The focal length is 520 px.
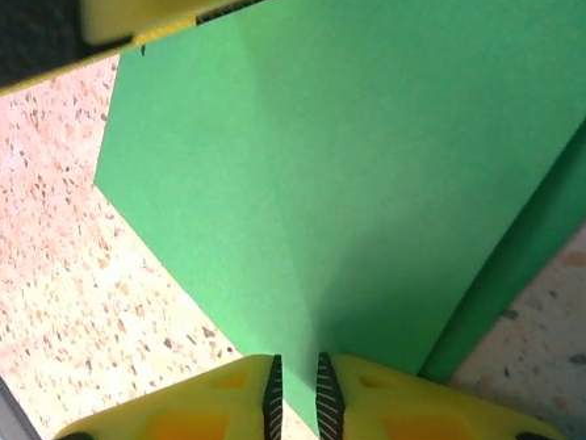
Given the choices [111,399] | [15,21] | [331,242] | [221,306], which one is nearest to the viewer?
[15,21]

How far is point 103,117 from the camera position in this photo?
0.127 m

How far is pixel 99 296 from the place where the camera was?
0.486 feet

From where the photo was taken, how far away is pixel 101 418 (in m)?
0.068

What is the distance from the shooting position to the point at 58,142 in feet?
0.473

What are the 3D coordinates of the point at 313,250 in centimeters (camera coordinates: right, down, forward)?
(0.4, 0.5, 9.0)

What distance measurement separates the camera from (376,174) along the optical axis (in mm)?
79

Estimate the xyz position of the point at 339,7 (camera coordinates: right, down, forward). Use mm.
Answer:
(7, -33, 77)

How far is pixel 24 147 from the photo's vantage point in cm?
15.9

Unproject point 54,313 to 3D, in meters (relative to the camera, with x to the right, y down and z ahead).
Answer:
(-0.079, 0.031, 0.171)

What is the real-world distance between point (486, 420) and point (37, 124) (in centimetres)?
14.1

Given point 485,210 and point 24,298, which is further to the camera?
point 24,298

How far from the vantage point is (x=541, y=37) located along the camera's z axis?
0.196ft

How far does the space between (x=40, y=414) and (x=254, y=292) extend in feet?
0.477

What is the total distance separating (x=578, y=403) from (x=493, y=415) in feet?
0.038

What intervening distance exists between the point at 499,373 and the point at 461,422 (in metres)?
0.011

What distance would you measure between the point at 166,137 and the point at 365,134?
0.051 m

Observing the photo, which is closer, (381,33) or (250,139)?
(381,33)

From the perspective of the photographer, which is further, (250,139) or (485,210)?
(250,139)

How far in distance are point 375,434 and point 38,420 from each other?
0.184 meters

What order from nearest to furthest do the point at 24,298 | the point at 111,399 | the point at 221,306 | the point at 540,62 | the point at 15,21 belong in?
the point at 15,21 < the point at 540,62 < the point at 221,306 < the point at 111,399 < the point at 24,298

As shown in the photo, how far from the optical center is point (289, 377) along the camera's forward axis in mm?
102

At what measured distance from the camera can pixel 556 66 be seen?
0.195ft
